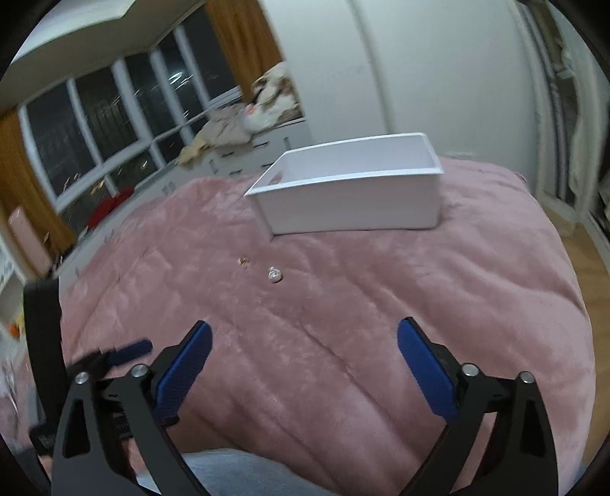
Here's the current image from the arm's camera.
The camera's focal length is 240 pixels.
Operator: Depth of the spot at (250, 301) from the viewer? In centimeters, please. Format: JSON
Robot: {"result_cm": 32.3}
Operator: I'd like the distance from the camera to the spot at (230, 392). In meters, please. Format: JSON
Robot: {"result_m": 0.213}
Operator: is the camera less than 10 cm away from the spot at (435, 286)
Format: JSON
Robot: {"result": false}
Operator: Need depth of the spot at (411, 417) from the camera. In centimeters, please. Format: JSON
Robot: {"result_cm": 14.2}
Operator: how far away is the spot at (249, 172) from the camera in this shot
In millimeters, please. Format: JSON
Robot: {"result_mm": 1784}
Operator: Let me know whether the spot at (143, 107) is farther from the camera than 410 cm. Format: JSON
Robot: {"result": false}
